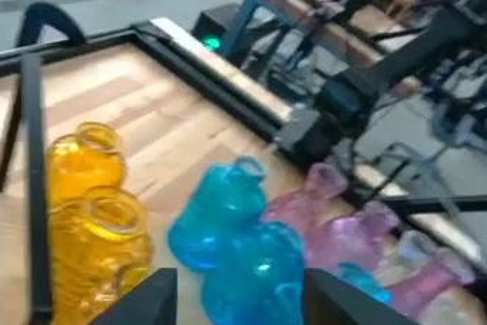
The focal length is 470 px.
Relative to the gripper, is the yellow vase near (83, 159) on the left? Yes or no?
yes
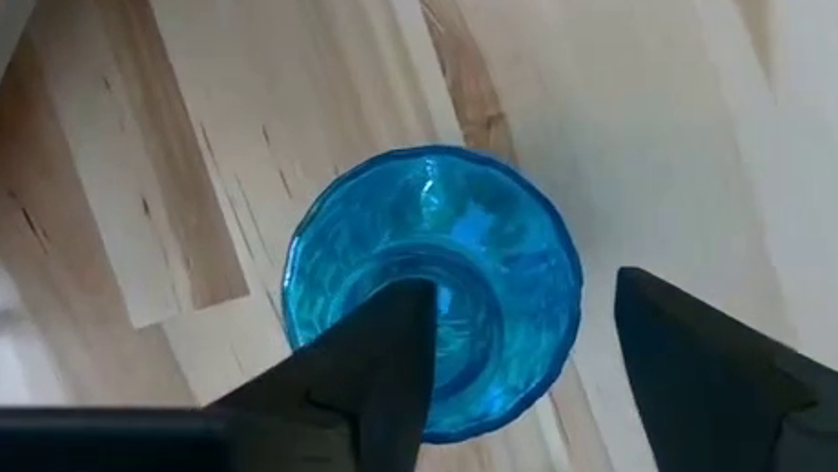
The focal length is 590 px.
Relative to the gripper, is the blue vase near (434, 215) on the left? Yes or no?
yes
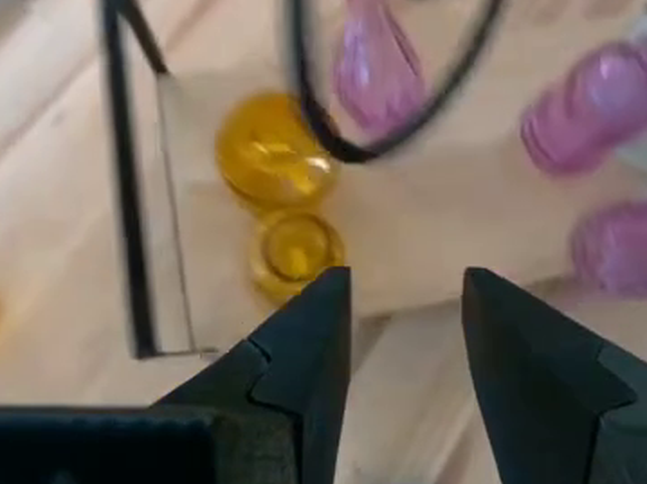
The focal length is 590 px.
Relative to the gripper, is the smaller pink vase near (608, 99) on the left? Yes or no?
no
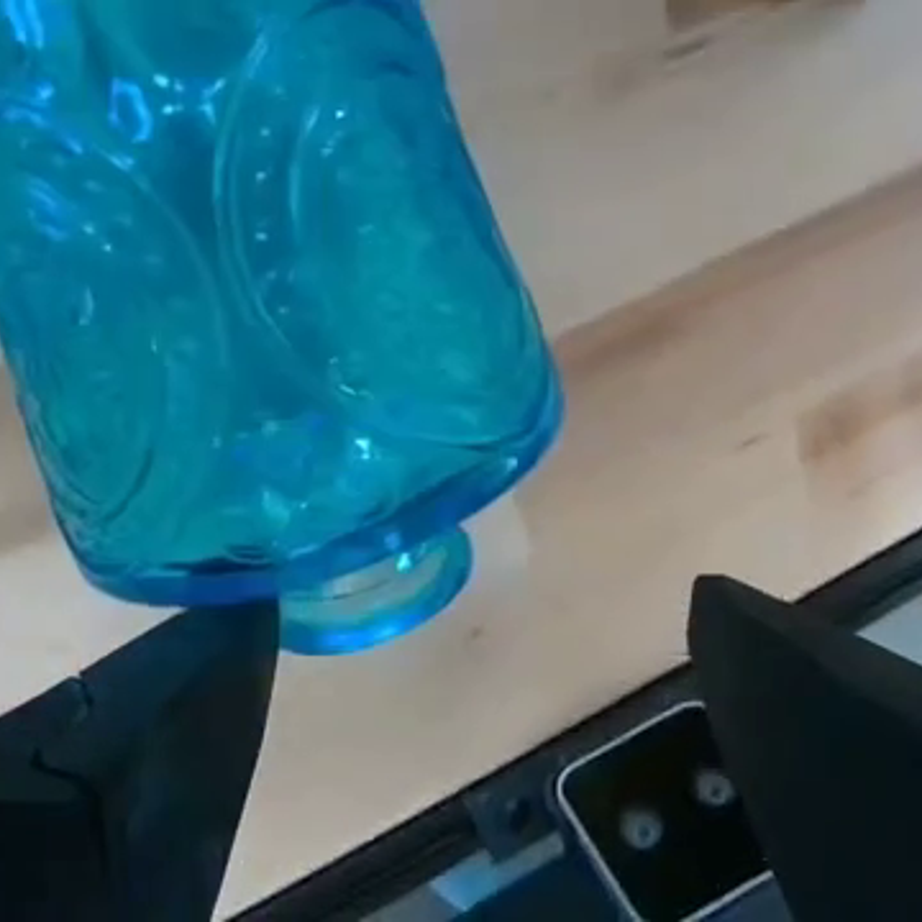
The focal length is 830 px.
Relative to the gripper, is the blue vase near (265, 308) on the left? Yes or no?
yes
